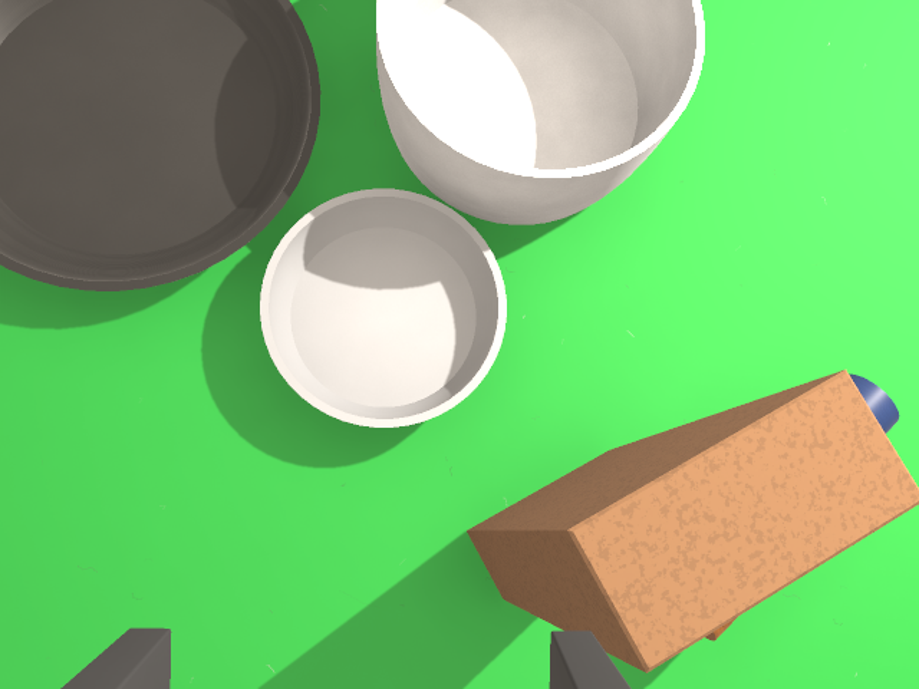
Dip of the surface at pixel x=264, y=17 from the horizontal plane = 43 degrees
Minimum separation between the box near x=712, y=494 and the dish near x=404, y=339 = 5 cm
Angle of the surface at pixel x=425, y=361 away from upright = 90 degrees
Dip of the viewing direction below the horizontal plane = 77 degrees
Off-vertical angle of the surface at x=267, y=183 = 53 degrees
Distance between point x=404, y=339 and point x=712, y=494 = 23 cm
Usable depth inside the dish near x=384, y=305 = 2 cm
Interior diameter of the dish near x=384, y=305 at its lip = 10 cm
